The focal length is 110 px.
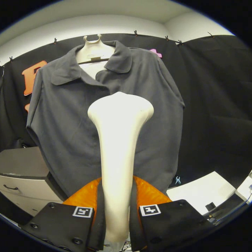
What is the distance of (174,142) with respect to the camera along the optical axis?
32.2cm

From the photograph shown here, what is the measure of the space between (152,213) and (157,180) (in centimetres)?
33.7

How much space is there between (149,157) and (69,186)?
27.9 centimetres

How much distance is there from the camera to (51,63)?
0.265m

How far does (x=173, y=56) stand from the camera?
3.064ft

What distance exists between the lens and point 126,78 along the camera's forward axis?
0.973ft

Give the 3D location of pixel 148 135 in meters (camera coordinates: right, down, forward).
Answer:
(0.066, 0.030, 0.328)

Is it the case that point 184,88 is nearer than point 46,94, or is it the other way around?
point 46,94

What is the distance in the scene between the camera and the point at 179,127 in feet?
1.023

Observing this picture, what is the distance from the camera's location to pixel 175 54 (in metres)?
0.926

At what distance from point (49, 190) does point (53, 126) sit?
0.878ft

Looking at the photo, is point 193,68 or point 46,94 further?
point 193,68

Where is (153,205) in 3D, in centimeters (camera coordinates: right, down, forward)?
(2.3, 6.8, 6.4)

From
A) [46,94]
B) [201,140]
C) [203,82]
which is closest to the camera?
[46,94]

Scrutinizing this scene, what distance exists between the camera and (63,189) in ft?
0.968

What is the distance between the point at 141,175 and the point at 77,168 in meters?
0.200

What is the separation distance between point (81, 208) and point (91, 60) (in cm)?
37.5

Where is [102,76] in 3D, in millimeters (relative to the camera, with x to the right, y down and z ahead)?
(-61, -153, 276)

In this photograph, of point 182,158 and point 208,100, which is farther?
point 182,158

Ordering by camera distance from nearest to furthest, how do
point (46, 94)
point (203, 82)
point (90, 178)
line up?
point (46, 94)
point (90, 178)
point (203, 82)

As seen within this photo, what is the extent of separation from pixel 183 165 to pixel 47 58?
78.63 inches

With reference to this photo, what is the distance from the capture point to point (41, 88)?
9.74 inches

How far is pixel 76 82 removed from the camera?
267mm
